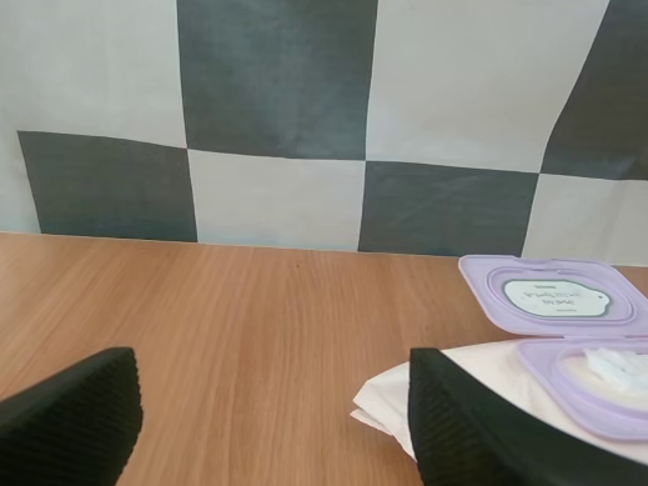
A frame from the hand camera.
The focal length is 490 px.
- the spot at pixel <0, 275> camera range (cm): 39.4
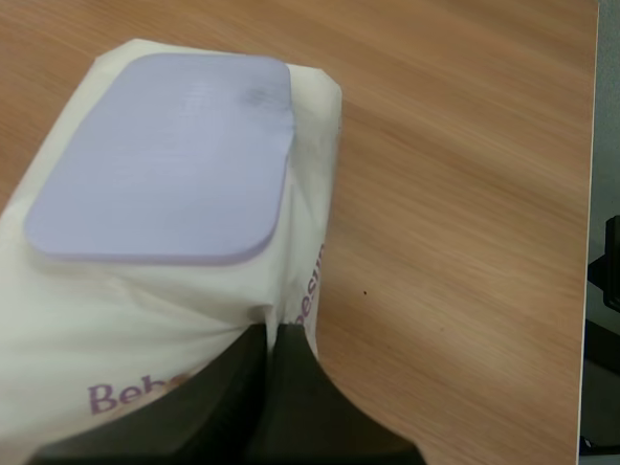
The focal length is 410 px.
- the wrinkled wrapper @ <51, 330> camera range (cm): 10.9
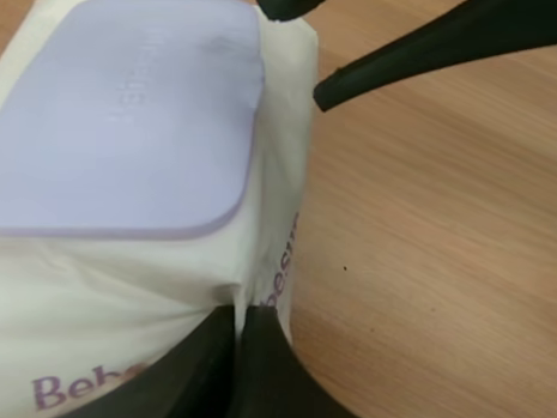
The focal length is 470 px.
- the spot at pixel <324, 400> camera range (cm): 7.5
